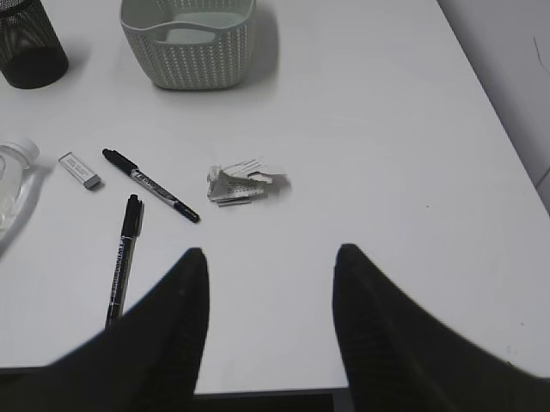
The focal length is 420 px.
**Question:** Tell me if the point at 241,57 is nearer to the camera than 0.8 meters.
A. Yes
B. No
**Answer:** A.

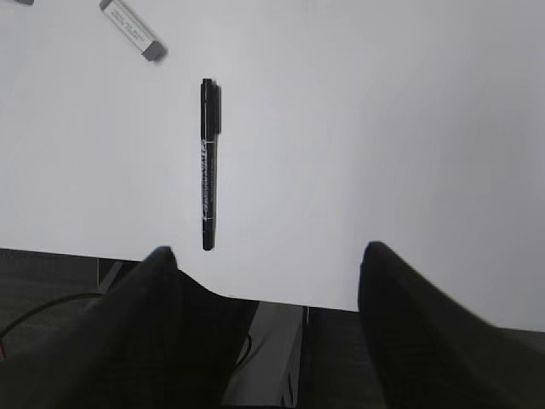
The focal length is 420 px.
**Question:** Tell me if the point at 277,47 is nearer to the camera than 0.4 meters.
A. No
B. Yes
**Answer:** B.

